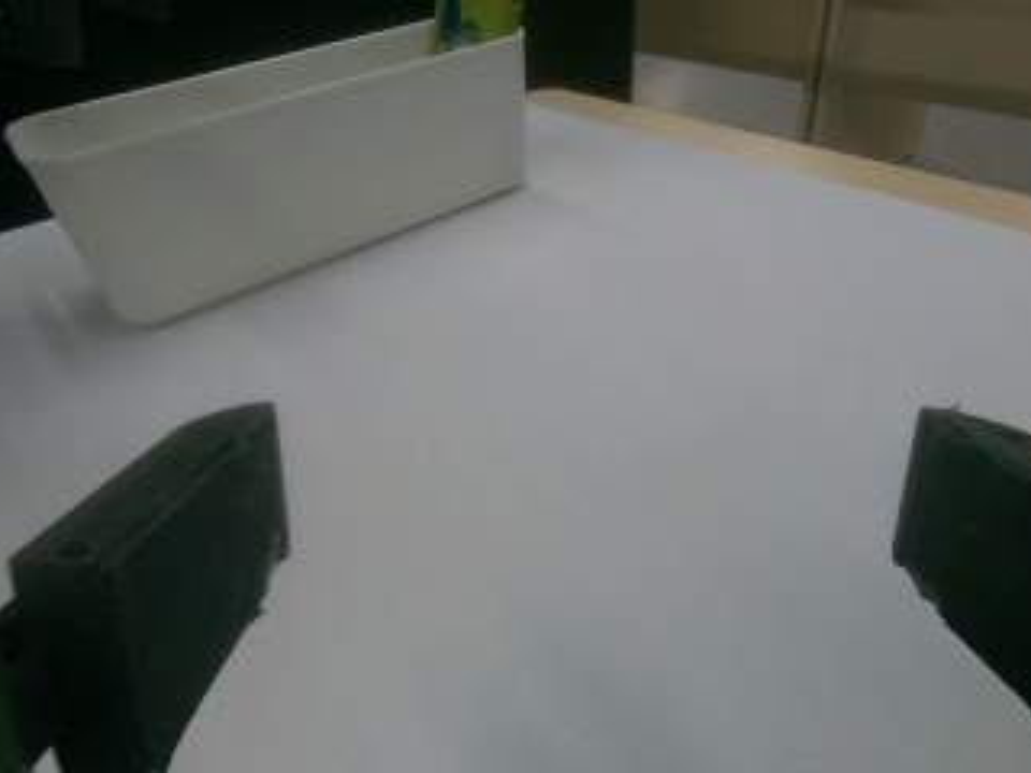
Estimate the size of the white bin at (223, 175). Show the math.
True size: about 25.7 cm
Opposite edges: (65, 225), (523, 116)
Apparent size = sqrt((523 - 65)^2 + (225 - 116)^2) = 471 px
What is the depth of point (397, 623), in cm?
21.5
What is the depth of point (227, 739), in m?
0.19
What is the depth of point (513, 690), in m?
0.20
